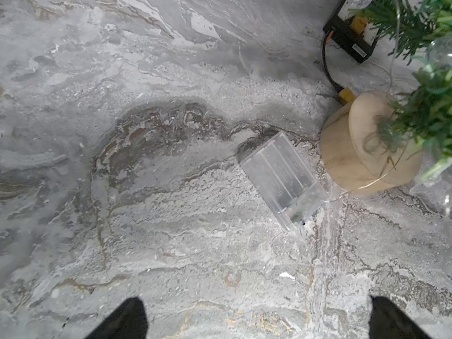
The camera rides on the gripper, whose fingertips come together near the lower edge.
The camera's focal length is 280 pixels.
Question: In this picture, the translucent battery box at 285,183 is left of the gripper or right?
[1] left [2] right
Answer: [2]

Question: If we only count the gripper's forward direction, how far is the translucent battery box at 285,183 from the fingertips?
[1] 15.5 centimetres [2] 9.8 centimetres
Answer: [1]

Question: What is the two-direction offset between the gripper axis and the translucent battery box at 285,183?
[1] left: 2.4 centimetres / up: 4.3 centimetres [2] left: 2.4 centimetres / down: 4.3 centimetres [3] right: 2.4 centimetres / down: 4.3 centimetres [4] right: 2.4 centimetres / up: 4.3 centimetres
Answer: [3]

